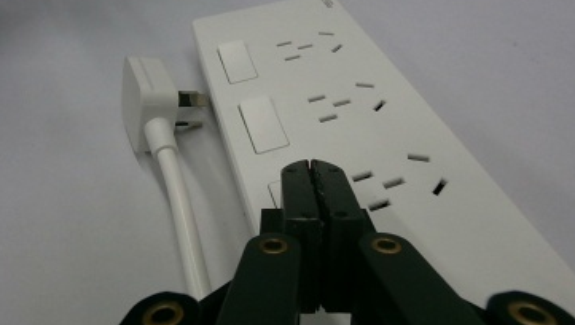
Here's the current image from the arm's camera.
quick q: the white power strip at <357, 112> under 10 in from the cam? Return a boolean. true
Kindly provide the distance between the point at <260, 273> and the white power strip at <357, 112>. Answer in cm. roughly 9.8 cm
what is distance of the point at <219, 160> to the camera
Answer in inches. roughly 6.4 in
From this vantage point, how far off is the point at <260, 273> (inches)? roughly 2.4 in
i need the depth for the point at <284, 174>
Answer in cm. roughly 9.5 cm
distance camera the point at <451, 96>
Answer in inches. roughly 7.2 in
